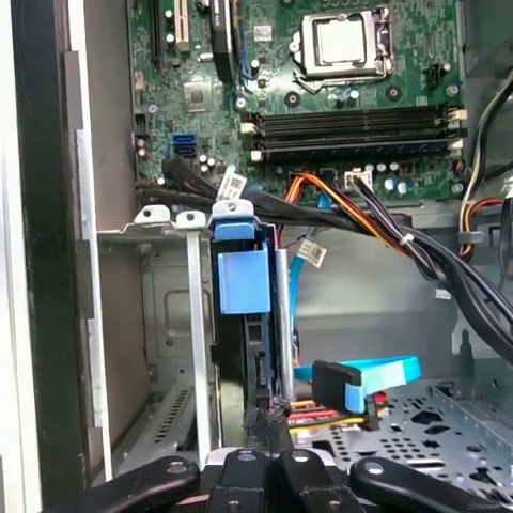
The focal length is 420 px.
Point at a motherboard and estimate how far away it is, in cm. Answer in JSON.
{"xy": [338, 90], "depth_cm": 31.2}
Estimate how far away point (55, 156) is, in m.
0.16
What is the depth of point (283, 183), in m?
0.31
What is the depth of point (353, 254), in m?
0.33
